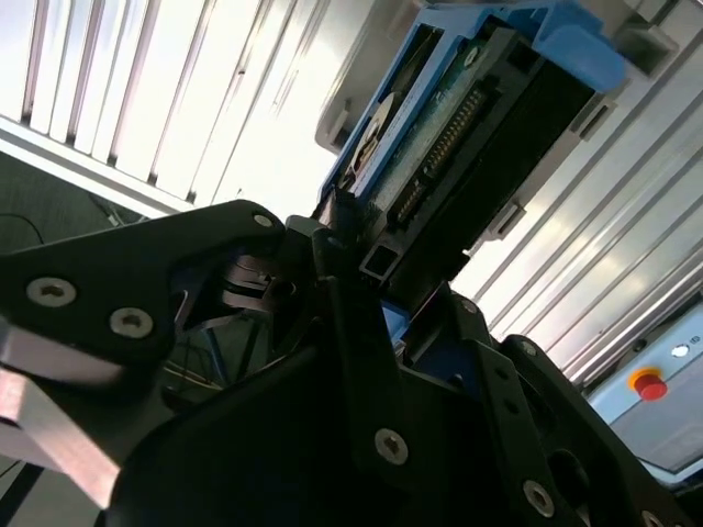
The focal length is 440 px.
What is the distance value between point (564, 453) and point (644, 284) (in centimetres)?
46.8

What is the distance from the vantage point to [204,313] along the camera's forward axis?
104mm

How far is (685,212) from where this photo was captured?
42.7cm

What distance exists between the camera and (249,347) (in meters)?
1.491

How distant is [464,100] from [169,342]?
0.082 meters

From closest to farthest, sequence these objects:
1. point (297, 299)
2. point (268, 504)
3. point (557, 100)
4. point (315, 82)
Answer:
point (268, 504)
point (557, 100)
point (297, 299)
point (315, 82)

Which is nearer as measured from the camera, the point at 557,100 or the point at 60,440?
the point at 60,440

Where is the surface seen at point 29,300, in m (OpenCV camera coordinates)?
(-0.048, 0.006, 0.065)

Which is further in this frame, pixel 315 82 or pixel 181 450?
pixel 315 82

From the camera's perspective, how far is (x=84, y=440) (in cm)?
6.2

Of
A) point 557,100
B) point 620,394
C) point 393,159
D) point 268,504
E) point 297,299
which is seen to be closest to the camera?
point 268,504

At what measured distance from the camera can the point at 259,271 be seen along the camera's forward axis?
11.0cm

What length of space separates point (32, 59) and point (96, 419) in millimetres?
433

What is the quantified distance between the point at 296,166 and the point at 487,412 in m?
0.358

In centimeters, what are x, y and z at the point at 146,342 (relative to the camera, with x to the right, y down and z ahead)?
(-3.2, 1.3, 6.8)

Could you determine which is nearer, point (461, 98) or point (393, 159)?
point (461, 98)

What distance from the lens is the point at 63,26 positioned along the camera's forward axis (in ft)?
1.167

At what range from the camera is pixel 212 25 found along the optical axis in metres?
0.353

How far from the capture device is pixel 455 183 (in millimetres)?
107

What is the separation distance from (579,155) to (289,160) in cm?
27.0

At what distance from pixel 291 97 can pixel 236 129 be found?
0.196ft

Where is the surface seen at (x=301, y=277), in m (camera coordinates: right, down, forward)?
(-0.013, 0.005, 0.116)

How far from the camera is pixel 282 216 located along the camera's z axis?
44.3 cm
